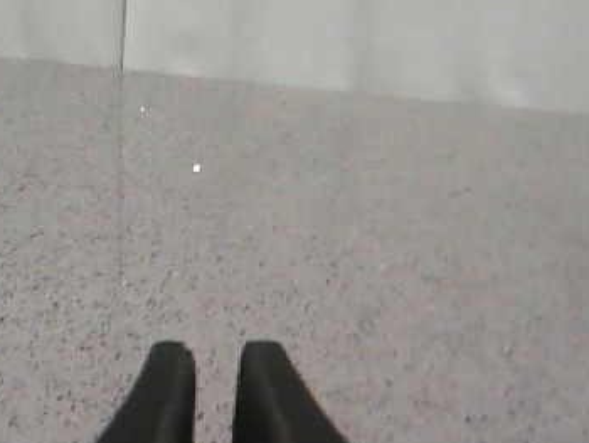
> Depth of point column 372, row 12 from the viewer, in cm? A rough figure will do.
61 centimeters.
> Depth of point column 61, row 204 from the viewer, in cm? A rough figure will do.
40 centimeters.
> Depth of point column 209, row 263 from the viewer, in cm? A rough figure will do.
36 centimeters.
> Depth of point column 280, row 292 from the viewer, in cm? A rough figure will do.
34 centimeters.
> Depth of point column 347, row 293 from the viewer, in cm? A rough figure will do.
35 centimeters.
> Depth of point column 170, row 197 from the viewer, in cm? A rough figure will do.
42 centimeters.
